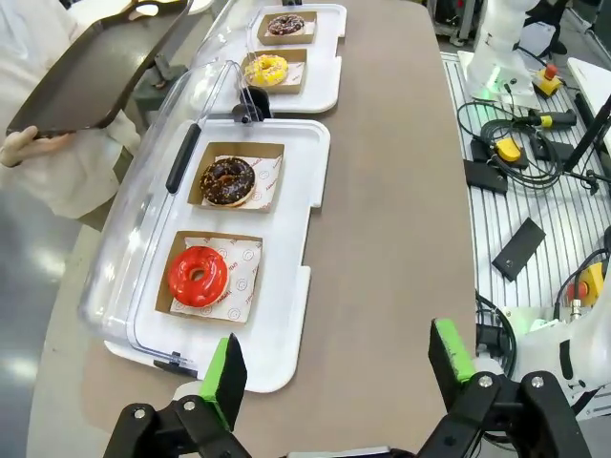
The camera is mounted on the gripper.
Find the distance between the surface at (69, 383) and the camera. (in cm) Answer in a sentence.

In camera coordinates, the surface at (69, 383) has a depth of 124.6 centimeters.

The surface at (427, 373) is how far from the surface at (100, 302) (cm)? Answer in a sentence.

Between the surface at (100, 302) and the surface at (427, 373), the distance is 41.9 centimeters.

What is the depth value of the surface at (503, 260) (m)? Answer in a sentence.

In this image, the depth of the surface at (503, 260) is roughly 0.614 meters.

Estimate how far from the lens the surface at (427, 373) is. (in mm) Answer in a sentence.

Relative to the camera, the surface at (427, 373) sits at a depth of 423 millimeters.

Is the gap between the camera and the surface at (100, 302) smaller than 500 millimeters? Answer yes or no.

Yes

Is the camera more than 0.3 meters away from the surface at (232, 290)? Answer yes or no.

Yes

